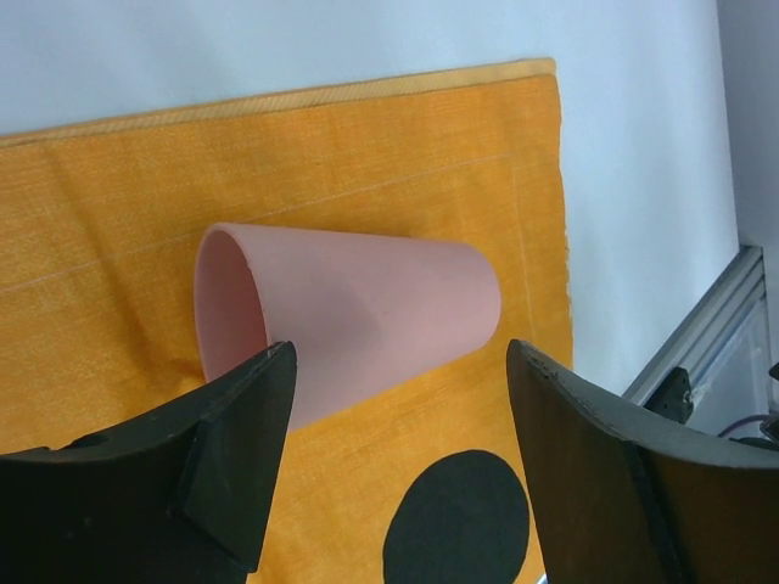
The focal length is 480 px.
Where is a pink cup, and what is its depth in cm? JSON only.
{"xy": [365, 310], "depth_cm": 18.2}
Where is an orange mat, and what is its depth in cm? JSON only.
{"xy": [122, 183], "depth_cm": 18.7}
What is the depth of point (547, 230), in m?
0.342
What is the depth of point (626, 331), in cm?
43.7
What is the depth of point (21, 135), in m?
0.168
